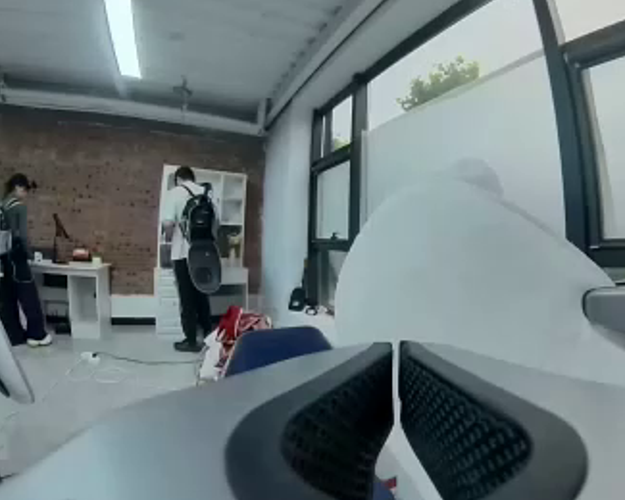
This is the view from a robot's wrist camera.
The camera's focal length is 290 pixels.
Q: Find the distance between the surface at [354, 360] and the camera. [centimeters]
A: 9 centimeters
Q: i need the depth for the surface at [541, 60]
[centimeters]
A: 93 centimeters
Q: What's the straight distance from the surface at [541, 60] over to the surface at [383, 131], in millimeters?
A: 1354 millimeters
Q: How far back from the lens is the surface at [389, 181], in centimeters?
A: 213 centimeters
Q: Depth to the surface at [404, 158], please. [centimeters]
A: 195 centimeters
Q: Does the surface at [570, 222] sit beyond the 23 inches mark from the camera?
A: yep
